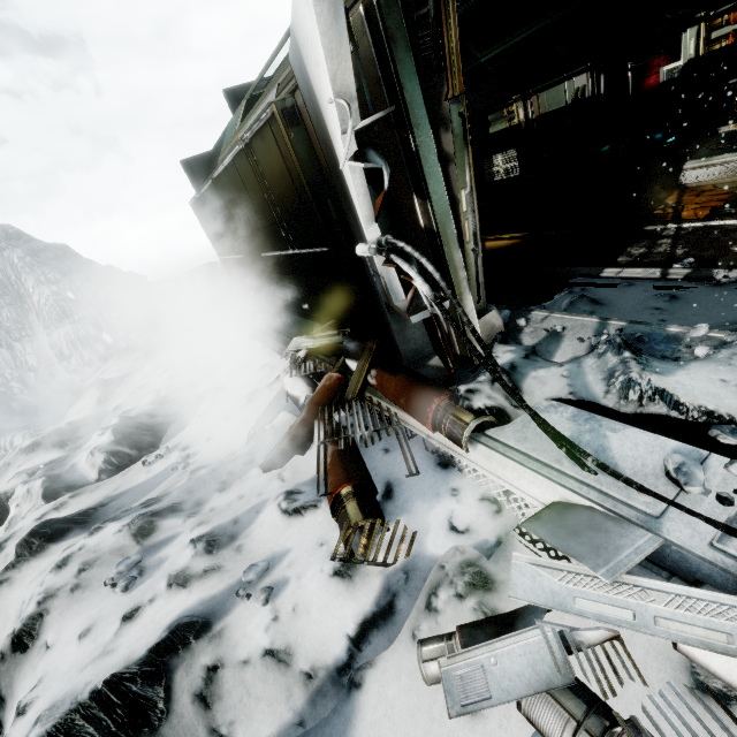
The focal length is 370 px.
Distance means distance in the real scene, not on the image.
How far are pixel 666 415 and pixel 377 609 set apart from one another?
206 centimetres

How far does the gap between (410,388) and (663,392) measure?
167 cm

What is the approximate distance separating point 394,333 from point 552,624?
2509 millimetres

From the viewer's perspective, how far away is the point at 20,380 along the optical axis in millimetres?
10406

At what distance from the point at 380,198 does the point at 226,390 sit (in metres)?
4.29

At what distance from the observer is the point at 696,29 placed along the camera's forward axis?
6.75 metres

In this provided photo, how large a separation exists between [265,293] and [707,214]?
769 centimetres

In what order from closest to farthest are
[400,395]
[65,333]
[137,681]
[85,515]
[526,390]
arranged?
[137,681] → [526,390] → [400,395] → [85,515] → [65,333]

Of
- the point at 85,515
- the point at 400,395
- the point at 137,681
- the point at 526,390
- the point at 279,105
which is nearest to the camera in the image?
the point at 137,681

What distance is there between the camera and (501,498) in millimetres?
2350

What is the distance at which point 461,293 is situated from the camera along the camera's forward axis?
306 cm

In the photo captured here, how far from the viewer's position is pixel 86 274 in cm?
1208

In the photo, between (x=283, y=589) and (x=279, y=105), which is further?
(x=279, y=105)

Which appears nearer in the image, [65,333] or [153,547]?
[153,547]

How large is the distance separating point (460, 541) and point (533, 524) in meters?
0.51

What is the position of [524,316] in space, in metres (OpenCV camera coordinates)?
(1.62, -0.54, 3.82)

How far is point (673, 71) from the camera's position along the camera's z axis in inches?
322

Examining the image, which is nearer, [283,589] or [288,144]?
[283,589]

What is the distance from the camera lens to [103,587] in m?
2.62

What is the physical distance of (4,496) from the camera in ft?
17.5

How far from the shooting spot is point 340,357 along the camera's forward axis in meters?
4.45

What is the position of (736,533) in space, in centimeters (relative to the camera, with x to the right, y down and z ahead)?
(155, 70, 155)

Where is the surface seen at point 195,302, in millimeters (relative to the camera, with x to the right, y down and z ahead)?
(-6121, -2339, 13016)
